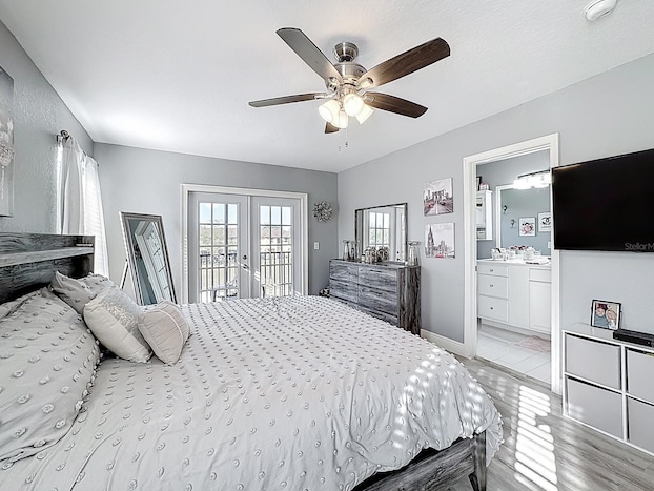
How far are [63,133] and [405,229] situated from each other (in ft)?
12.2

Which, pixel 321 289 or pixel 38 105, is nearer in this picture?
pixel 38 105

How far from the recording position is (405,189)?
406 centimetres

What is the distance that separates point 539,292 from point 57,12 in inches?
203

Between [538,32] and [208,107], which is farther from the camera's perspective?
[208,107]

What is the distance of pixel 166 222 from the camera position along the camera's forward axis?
13.4 ft

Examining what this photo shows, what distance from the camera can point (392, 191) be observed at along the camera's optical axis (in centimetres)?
428

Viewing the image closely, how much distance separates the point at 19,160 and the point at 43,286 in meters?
0.82

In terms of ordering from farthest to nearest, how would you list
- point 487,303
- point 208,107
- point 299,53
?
point 487,303
point 208,107
point 299,53

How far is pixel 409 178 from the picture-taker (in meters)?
3.99

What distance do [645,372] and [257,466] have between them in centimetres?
240

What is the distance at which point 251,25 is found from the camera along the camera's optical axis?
5.60 ft

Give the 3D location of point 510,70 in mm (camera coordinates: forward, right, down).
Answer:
(2163, 1357, -1291)

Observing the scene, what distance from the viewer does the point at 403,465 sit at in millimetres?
1232

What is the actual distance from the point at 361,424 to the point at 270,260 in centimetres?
389

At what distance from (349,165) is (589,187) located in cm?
332

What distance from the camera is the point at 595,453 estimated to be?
185 cm

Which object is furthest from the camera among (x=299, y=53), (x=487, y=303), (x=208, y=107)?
(x=487, y=303)

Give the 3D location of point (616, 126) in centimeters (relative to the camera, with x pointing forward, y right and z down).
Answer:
(216, 214, -88)

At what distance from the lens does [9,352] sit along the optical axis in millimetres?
939

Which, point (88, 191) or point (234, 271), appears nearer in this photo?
point (88, 191)

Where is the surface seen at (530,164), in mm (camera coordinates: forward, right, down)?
(4533, 3155, -1257)

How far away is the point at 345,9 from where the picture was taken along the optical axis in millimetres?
1582
